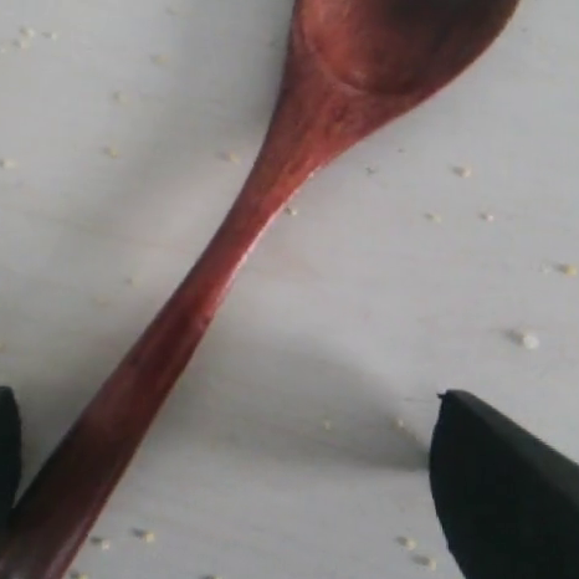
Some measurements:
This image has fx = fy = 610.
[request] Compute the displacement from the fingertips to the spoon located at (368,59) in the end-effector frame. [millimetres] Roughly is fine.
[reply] right: 28; up: 68; forward: 29
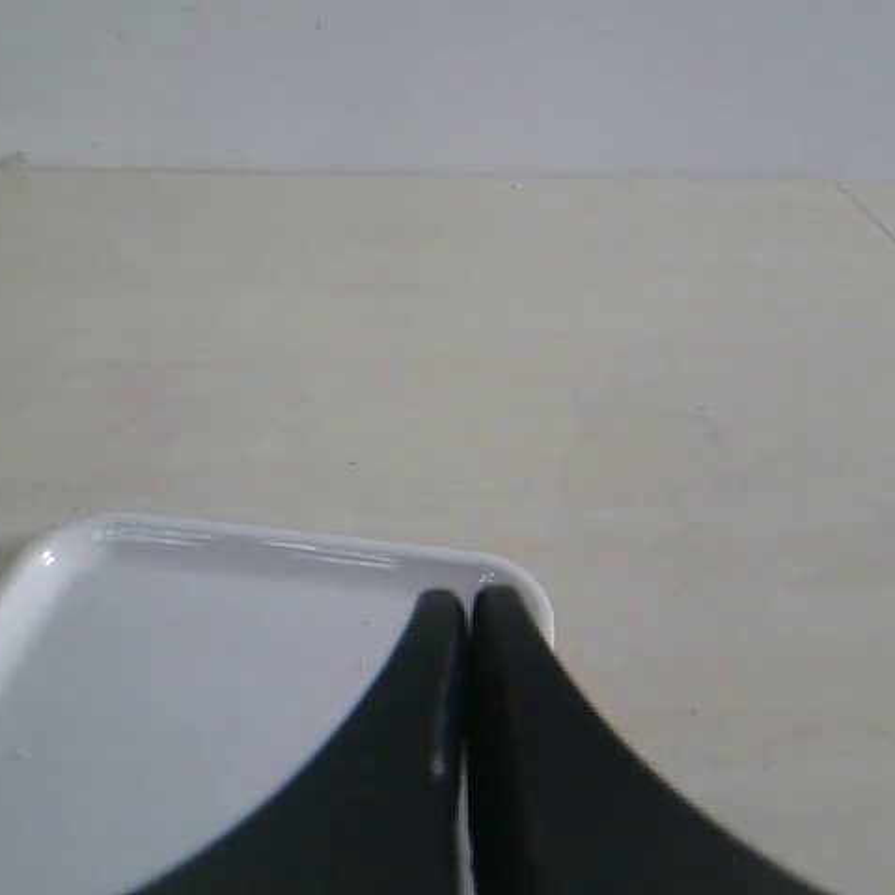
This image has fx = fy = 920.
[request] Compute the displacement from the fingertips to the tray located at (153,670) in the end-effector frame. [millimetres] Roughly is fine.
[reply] left: 106; down: 121; forward: 163
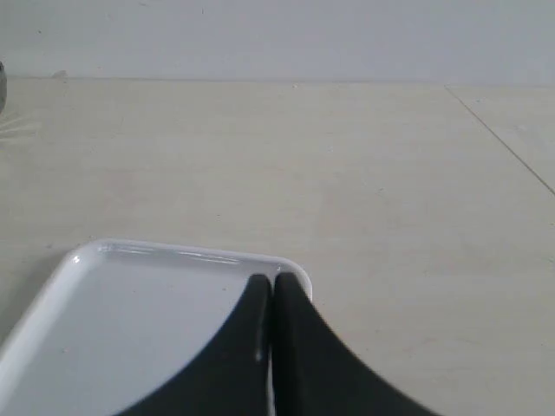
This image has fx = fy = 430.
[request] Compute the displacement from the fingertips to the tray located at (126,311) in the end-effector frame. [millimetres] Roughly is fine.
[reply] left: 106; down: 121; forward: 163
